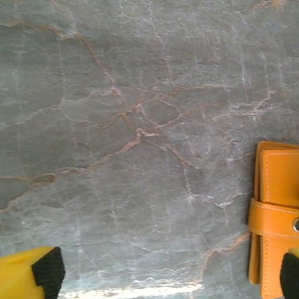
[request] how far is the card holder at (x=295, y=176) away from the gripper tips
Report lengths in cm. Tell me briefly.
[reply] Roughly 13.0 cm.
